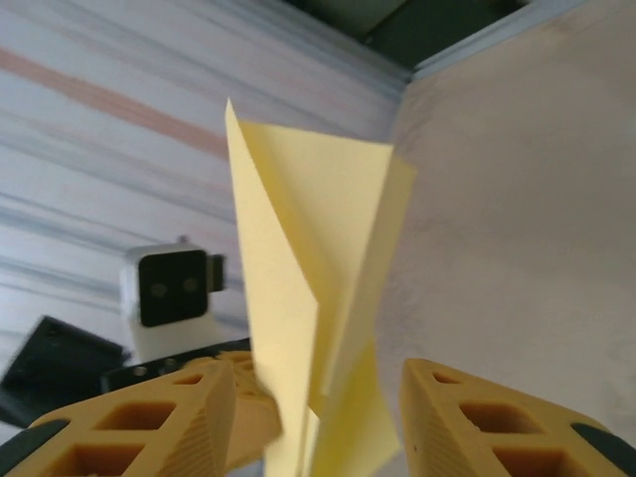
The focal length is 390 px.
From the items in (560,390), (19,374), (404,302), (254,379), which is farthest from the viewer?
(404,302)

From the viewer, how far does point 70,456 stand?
5.8cm

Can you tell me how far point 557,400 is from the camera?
0.296 m

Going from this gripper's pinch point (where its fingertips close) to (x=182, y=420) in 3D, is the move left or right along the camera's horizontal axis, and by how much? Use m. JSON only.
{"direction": "left", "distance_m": 0.023}

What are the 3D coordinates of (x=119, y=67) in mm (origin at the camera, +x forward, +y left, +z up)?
(621, 314, 271)

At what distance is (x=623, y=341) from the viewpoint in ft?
0.883

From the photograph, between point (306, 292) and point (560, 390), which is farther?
point (560, 390)

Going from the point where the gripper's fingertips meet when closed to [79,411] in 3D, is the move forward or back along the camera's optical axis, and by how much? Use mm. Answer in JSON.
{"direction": "back", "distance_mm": 26}

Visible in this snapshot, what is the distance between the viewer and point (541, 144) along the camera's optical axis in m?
0.389

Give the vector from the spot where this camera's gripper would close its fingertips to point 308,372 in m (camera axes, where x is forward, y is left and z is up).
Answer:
(0.048, 0.003, -0.015)

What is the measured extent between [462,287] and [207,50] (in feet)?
1.813

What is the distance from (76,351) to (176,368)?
0.292 ft

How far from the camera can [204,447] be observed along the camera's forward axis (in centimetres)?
7.3

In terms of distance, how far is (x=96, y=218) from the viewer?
25.28 inches

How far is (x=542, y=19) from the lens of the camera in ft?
1.459

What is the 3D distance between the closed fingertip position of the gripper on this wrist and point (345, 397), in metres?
0.070

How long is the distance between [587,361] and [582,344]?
13 mm

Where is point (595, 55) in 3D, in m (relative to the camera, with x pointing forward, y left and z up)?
(0.364, -0.262, 0.170)

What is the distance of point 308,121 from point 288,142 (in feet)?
1.943

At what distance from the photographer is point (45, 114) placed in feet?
1.972

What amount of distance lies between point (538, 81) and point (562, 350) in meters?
0.285

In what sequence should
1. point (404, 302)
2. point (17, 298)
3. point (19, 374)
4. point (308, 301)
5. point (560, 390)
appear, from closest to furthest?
1. point (308, 301)
2. point (19, 374)
3. point (560, 390)
4. point (404, 302)
5. point (17, 298)

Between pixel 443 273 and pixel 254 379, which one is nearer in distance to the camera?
pixel 254 379

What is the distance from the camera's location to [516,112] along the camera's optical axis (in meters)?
0.436

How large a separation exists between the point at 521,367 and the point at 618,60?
282 mm

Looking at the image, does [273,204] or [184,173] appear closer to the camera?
[273,204]

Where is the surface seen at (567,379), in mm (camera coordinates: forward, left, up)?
(295, -192, -109)
